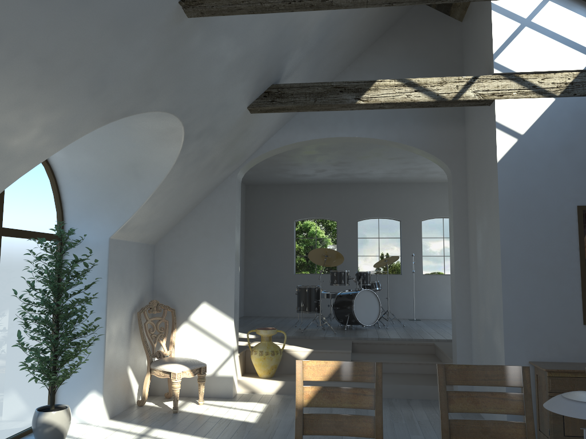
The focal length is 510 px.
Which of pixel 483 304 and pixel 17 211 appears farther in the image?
pixel 483 304

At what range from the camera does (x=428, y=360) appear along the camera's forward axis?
679 centimetres

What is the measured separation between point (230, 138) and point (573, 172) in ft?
10.8

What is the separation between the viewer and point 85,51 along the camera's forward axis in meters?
2.83

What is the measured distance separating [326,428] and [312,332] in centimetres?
563

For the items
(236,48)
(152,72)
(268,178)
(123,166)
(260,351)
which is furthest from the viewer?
(268,178)

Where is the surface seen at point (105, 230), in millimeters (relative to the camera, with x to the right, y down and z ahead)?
(-1898, 113, 5140)

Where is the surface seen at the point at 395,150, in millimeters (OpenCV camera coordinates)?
(1650, -1114, 8200)

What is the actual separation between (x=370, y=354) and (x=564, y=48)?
4590 millimetres

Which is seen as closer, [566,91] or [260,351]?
[566,91]

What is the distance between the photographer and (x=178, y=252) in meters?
6.24

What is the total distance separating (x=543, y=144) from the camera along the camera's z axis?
462cm

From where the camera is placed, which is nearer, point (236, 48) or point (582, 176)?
point (236, 48)

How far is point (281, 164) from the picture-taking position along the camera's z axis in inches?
368

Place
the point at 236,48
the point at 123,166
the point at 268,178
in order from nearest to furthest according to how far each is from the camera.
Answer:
the point at 236,48
the point at 123,166
the point at 268,178

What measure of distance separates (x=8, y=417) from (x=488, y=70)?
5416 mm

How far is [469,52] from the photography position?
18.8 ft

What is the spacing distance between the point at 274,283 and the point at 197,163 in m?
6.35

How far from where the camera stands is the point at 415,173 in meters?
10.1

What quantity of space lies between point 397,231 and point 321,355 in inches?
203

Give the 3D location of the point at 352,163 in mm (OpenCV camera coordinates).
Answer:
(1085, -1012, 9209)

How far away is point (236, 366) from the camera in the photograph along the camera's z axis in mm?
6159

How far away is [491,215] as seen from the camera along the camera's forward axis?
192 inches
